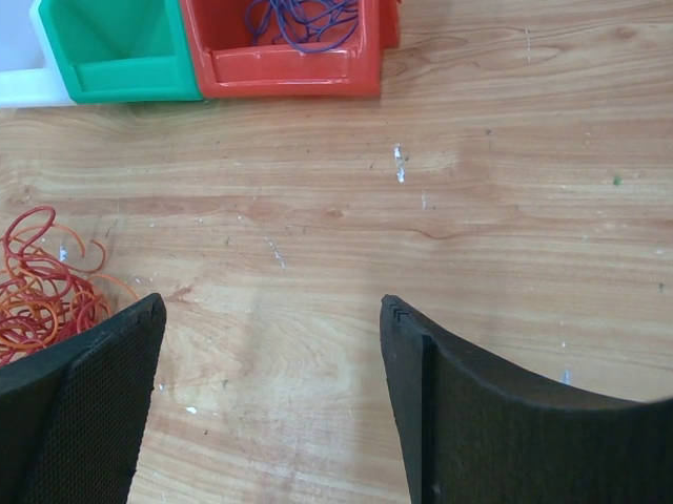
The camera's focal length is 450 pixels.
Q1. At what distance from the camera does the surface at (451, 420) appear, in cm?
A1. approx. 8.8cm

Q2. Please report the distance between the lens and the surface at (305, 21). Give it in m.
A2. approx. 0.311m

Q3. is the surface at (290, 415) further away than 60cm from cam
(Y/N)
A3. N

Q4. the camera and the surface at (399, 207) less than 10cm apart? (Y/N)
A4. N

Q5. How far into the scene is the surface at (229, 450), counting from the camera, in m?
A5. approx. 0.240m

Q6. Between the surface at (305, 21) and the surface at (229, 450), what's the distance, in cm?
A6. approx. 28.0cm

